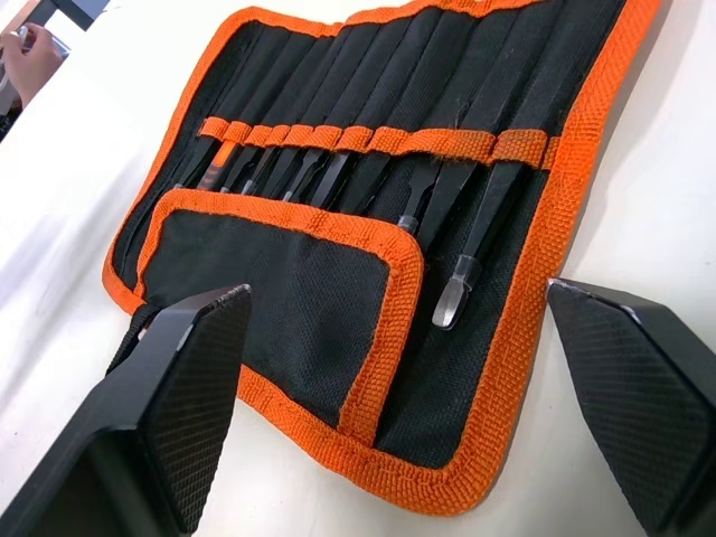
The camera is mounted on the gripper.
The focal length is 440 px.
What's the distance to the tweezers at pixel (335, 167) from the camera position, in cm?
About 16.7 cm.
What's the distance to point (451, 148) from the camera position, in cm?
About 13.7 cm.
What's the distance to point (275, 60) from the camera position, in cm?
About 23.0 cm.
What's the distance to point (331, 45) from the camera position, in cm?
About 21.2 cm.
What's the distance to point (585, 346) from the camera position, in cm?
About 8.7 cm.
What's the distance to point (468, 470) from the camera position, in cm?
About 10.0 cm.
